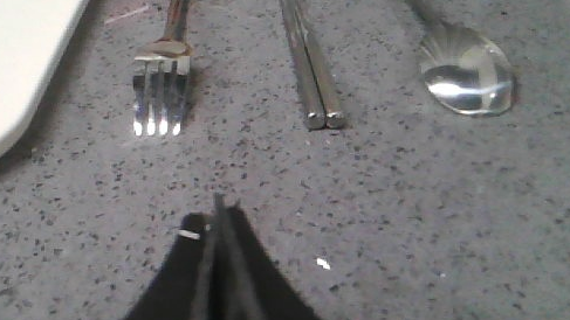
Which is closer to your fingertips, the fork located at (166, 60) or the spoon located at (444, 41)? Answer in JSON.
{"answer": "fork"}
